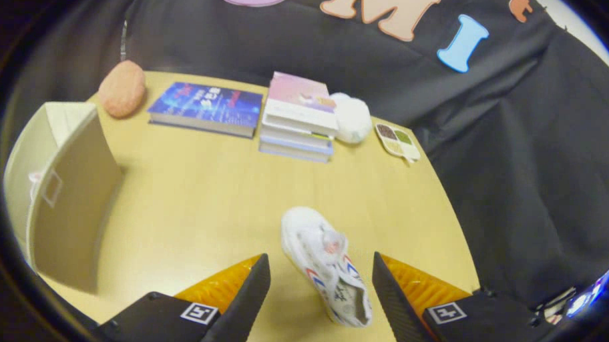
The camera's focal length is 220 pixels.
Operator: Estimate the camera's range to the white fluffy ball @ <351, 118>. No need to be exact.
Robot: 51 centimeters
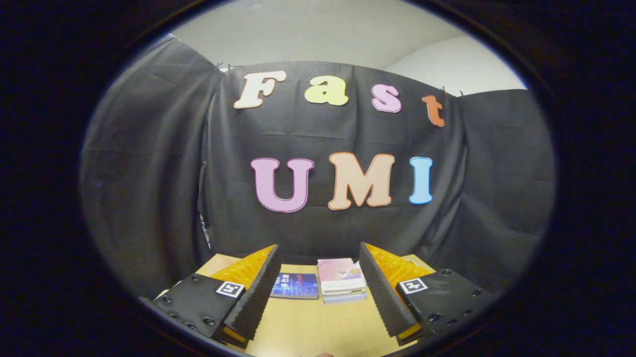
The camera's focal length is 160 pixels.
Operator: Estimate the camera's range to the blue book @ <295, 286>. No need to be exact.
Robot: 50 centimeters
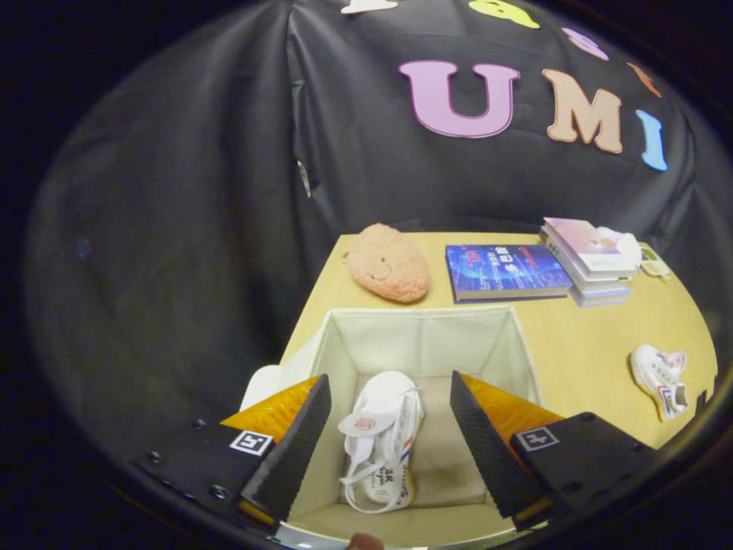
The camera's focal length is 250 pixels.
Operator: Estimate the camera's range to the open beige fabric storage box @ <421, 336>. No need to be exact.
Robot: 26 centimeters
